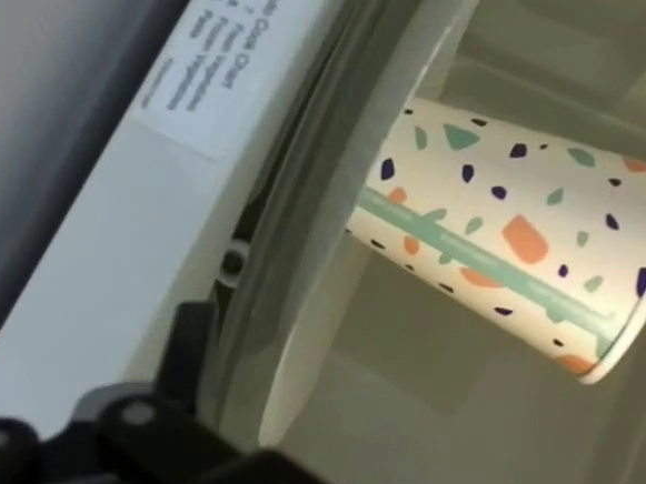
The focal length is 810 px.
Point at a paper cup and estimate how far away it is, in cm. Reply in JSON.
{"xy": [532, 221], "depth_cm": 28.3}
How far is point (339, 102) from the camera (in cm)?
23.5
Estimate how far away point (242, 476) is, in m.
0.093
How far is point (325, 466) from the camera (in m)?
0.481
